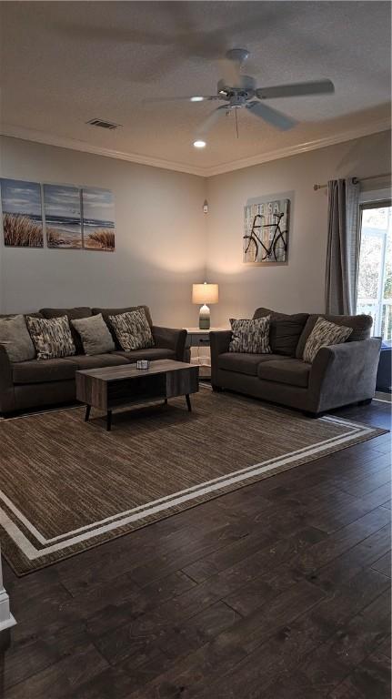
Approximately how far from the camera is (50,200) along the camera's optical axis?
507 cm

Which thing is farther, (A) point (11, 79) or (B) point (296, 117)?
(B) point (296, 117)

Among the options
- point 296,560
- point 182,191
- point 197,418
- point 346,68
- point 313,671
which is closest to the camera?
point 313,671

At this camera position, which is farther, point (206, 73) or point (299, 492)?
point (206, 73)

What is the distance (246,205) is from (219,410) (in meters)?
2.98

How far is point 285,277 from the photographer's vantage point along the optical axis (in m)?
5.62

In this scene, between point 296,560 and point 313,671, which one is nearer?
point 313,671

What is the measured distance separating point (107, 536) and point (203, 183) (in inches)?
216

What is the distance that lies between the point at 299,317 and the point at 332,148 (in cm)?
184

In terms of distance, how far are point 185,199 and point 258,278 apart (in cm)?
155

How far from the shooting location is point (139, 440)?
11.7ft

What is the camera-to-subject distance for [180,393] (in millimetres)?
4160

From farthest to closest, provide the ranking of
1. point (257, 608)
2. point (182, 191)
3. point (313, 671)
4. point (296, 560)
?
1. point (182, 191)
2. point (296, 560)
3. point (257, 608)
4. point (313, 671)

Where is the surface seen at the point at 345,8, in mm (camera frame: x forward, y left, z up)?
(2578, -833, 1903)

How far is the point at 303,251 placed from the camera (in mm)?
5375

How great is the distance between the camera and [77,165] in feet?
17.2

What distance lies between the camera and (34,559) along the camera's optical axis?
204cm

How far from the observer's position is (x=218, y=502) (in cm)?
257

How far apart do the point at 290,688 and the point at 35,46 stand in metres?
3.65

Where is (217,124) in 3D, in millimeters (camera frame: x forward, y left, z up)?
(4422, -209, 2157)

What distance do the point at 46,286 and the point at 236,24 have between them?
3.31m

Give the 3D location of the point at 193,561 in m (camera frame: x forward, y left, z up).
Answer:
(2.03, 0.01, -0.93)

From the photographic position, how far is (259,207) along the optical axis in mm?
5812
